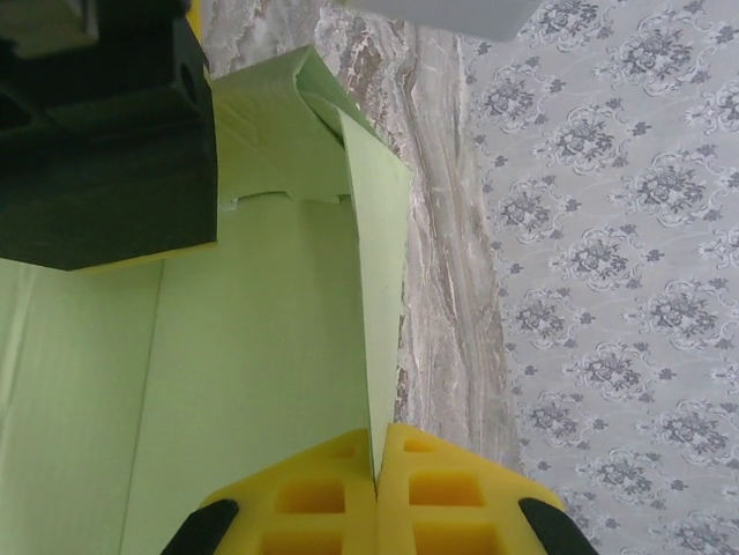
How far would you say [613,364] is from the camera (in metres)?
0.457

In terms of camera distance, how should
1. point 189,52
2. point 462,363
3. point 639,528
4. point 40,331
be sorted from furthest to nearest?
point 639,528
point 462,363
point 40,331
point 189,52

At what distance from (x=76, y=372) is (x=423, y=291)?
0.249 m

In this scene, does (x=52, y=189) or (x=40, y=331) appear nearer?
(x=52, y=189)

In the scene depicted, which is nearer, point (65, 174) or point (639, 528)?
point (65, 174)

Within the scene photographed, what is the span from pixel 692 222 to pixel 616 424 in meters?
0.216

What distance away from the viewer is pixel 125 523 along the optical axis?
142 millimetres

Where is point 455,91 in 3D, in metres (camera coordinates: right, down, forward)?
(0.081, -0.179, 0.432)

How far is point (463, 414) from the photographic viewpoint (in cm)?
38.9

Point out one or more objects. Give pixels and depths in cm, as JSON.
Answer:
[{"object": "black block", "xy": [104, 150], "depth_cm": 7.4}]

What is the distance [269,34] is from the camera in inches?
9.21

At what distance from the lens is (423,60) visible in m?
0.381

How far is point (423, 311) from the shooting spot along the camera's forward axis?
1.128 feet

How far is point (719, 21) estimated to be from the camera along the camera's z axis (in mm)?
363

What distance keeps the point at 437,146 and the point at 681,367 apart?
1.024 feet

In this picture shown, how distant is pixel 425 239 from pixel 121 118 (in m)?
0.299

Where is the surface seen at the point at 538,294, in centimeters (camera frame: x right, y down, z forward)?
(18.0, 1.7, 48.3)

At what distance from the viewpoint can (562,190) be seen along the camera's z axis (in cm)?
45.0
